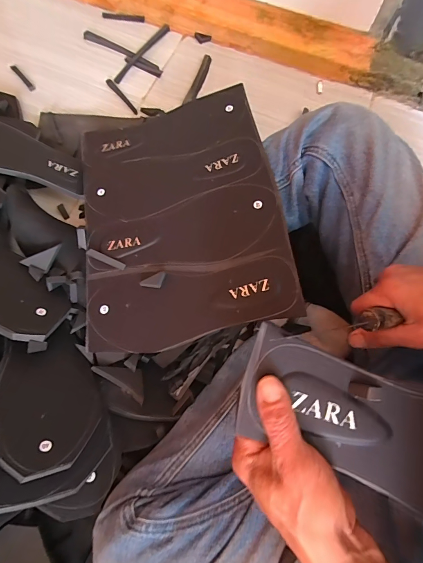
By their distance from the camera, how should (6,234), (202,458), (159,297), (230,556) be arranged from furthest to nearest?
(6,234), (159,297), (202,458), (230,556)

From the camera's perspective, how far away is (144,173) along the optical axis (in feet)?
1.515

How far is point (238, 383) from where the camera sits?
40.4 centimetres

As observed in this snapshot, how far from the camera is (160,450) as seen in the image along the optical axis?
1.205 ft

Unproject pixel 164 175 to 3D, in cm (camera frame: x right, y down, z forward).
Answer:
(-6.6, -14.9, 45.6)

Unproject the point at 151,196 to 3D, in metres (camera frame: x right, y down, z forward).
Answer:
(-0.082, -0.116, 0.444)

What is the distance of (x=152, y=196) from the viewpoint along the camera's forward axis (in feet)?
1.456

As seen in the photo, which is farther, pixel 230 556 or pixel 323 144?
pixel 323 144

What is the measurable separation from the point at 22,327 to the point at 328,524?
347 mm

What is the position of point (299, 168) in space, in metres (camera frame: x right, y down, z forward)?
(0.106, -0.136, 0.394)

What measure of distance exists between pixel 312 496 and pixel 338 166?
0.337 meters

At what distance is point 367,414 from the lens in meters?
0.227

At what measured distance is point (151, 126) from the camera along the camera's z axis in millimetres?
486

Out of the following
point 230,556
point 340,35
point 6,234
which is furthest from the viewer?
point 340,35

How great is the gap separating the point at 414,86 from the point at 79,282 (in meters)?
0.691

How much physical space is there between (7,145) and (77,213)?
0.140 metres

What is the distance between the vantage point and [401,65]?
23.97 inches

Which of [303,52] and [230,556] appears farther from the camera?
[303,52]

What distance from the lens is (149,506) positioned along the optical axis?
0.299 metres

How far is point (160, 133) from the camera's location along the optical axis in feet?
1.577

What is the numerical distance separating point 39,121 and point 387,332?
627 millimetres

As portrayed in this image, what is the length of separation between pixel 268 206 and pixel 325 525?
31.2 centimetres

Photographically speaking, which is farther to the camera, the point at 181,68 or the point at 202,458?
the point at 181,68
